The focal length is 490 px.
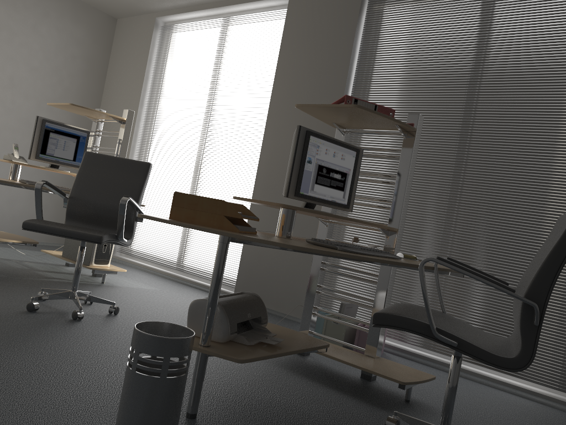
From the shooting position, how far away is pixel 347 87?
13.8 ft

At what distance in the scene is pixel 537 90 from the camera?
3341mm

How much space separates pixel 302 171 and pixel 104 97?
4.64 metres

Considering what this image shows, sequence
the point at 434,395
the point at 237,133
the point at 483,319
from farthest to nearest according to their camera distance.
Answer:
1. the point at 237,133
2. the point at 483,319
3. the point at 434,395

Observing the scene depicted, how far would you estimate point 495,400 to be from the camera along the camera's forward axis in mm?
2890

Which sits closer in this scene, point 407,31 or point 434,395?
point 434,395

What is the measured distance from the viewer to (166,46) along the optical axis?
593cm

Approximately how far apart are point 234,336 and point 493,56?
9.27ft

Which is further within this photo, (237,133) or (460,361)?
(237,133)

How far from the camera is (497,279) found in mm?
2125

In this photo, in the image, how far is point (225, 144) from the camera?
5.17 m

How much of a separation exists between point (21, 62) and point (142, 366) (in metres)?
5.10

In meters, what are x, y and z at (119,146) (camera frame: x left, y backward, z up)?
(1.51, -4.51, 0.60)

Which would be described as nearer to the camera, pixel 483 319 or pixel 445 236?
pixel 483 319

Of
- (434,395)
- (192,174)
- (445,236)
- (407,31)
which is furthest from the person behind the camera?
(192,174)

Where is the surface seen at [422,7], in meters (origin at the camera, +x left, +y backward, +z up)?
(-1.11, -3.92, 1.64)

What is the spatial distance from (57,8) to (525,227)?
5.49 metres

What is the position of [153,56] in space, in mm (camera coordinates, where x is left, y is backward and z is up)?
(1561, -5903, 1874)

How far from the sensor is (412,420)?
6.76 ft

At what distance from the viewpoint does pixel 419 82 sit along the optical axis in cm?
385

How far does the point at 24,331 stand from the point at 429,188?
111 inches

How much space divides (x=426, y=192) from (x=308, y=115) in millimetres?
1298

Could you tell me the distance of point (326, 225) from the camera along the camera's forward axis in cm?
310
